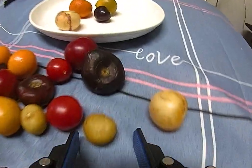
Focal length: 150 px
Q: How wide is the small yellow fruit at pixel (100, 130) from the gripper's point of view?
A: about 0.029 meters
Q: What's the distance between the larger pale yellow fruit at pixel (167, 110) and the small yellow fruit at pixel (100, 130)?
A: about 0.059 meters
